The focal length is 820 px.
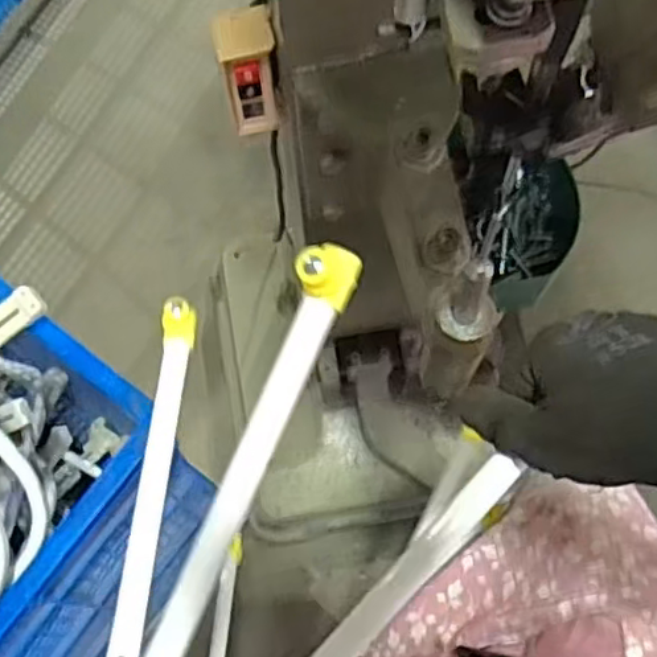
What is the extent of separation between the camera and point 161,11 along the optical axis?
182.0 centimetres

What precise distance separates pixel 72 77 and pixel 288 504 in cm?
105.1

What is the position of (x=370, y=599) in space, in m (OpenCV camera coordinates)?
(0.020, 0.128, 0.376)

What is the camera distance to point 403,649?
2.316 ft

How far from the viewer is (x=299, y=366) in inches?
15.14

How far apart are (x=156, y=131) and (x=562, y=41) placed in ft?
4.909

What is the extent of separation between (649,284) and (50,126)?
126.8 cm

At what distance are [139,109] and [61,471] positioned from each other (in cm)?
84.2

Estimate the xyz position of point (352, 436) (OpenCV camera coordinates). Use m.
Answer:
(0.039, 0.179, 1.322)

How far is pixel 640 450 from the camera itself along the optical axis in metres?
0.335

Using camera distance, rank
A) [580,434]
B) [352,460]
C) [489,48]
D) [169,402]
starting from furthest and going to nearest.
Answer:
[352,460], [169,402], [580,434], [489,48]

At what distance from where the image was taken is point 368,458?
132.1 centimetres

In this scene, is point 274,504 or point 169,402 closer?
point 169,402

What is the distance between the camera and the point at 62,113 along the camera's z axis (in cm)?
174.5

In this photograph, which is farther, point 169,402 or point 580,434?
point 169,402

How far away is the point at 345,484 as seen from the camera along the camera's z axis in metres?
1.331

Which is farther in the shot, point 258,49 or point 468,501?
point 258,49

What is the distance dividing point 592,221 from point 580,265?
3.80 inches

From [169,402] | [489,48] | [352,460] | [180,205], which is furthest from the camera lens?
[180,205]

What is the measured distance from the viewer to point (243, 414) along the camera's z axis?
1.415 metres

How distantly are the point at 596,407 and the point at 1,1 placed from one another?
5.512 ft

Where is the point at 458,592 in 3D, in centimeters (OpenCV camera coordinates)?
(11.6, 23.7, 71.2)

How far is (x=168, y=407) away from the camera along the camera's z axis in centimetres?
52.6
